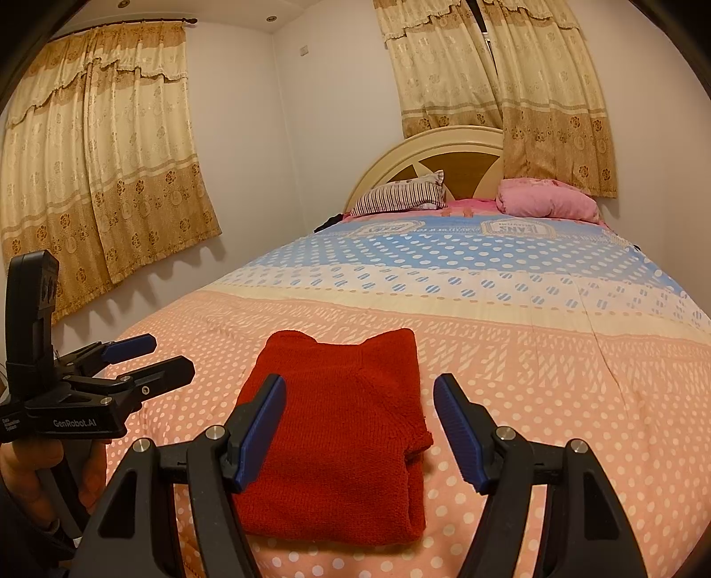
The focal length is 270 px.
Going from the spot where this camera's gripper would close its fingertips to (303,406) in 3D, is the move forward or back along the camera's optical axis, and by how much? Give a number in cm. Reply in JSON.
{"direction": "forward", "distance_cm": 13.8}

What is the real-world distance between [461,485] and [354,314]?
14.48 inches

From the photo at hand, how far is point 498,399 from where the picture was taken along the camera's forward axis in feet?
0.846

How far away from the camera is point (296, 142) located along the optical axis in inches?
80.26

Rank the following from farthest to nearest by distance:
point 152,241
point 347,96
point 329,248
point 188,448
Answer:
point 347,96 → point 152,241 → point 329,248 → point 188,448

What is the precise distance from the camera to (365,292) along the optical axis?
1.910ft

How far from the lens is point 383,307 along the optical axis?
509 millimetres

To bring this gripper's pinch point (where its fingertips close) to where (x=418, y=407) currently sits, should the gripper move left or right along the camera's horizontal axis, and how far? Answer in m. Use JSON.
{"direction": "right", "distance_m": 0.059}

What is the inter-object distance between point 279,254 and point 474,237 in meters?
0.762

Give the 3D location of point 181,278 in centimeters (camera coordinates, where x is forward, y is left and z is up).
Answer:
(146.2, 111.6, 17.8)

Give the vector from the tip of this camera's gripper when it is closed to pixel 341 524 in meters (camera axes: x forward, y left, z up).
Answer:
(0.028, 0.014, -0.128)

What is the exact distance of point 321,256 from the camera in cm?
94.2

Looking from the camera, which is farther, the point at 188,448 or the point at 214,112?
the point at 214,112

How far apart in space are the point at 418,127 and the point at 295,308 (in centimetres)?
166.6

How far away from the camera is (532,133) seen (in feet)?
3.833

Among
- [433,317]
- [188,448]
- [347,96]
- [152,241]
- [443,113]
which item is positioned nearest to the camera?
[188,448]

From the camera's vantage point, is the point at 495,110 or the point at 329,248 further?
the point at 495,110

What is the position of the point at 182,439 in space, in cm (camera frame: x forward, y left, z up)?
(27.0, 22.8, -17.3)

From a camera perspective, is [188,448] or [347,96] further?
[347,96]

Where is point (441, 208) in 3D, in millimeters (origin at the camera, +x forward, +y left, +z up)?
(1468, -486, 567)

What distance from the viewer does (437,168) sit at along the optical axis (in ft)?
5.318

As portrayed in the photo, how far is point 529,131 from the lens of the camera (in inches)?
46.07

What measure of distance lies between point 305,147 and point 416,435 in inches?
93.78

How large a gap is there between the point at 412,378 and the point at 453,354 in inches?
3.63

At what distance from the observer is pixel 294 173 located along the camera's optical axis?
2.160 metres

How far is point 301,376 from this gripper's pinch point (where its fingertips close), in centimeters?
20.2

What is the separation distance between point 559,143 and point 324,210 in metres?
1.894
